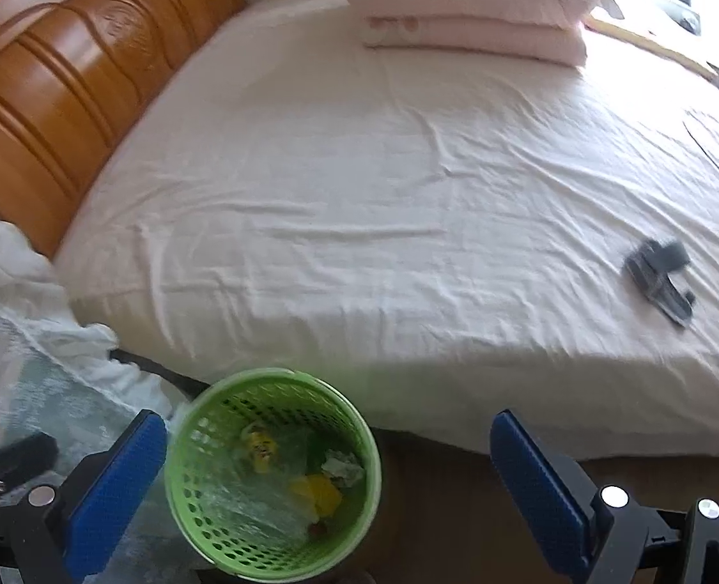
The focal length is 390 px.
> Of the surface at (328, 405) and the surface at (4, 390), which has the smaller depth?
the surface at (4, 390)
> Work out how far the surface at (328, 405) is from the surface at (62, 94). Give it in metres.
0.887 m
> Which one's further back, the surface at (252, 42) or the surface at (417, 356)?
the surface at (252, 42)
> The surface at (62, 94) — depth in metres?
0.630 m
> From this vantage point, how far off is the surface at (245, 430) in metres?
0.567 m
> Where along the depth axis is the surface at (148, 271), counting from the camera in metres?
0.614 m
